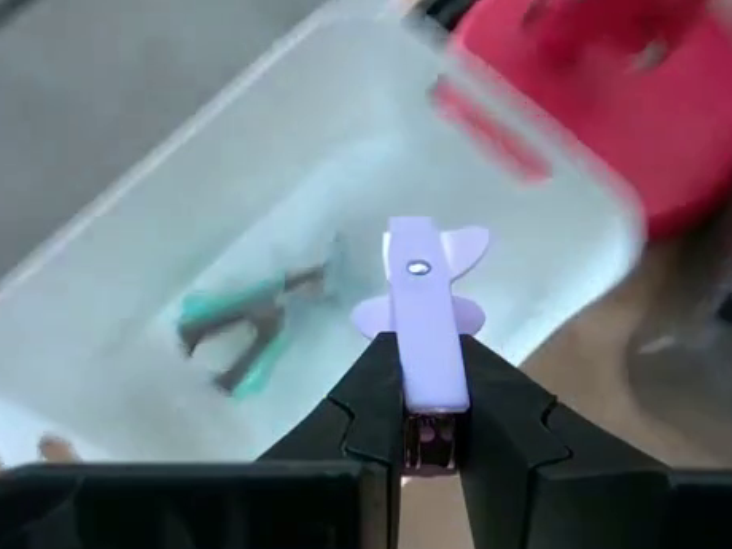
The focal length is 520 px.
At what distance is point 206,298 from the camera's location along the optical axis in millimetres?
224

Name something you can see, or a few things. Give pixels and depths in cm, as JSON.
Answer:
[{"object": "lilac staple remover", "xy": [420, 306], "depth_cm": 9.8}, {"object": "teal remover", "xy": [247, 319], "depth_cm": 22.5}, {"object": "bin", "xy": [40, 331], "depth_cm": 18.4}]

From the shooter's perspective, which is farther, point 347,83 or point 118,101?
point 118,101

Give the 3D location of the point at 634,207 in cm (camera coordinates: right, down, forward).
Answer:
(11.3, -2.8, 21.5)

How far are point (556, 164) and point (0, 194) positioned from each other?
138.7 centimetres

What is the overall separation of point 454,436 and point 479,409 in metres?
0.011

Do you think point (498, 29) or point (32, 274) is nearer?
point (32, 274)

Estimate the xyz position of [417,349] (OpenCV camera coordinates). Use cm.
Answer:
(0.9, 1.3, 9.0)

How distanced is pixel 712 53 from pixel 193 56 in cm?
124.6

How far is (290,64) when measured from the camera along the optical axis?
0.189 metres

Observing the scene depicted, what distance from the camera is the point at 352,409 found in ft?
0.235

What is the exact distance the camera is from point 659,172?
21.9cm

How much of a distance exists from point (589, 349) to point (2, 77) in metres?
1.527

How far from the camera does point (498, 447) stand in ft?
0.232

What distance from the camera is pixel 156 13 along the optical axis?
1293mm

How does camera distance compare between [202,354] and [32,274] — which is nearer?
[32,274]

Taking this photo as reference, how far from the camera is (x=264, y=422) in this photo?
22.8 cm

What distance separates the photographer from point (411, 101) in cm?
21.3
